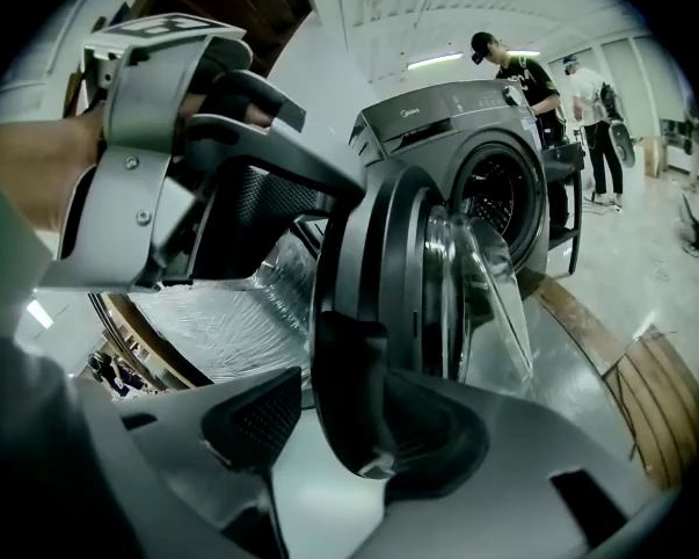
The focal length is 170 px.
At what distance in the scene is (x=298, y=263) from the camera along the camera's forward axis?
0.65 metres

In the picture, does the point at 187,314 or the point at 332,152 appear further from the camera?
the point at 187,314

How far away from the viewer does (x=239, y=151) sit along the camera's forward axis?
0.253 feet

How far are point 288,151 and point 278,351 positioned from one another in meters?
0.56

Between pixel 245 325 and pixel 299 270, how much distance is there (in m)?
0.27

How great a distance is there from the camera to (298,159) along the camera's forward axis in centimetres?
8.9

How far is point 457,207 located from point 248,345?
729mm

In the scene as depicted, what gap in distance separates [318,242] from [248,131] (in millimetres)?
1124

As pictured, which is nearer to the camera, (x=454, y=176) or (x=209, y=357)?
(x=454, y=176)

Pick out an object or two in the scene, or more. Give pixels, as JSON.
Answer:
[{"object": "washing machine", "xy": [471, 128]}, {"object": "short brand word", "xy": [409, 113]}]

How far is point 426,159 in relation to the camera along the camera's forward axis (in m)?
0.35

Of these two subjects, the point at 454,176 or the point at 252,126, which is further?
the point at 454,176

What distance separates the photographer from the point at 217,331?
46.5 cm

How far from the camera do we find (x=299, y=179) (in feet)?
0.33

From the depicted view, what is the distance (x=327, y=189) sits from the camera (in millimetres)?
111

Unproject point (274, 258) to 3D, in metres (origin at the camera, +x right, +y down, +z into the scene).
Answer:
(-0.247, -0.071, 0.545)

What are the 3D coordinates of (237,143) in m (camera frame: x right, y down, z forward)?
(-0.061, -0.076, 0.072)

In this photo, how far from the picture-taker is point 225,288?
0.43 m
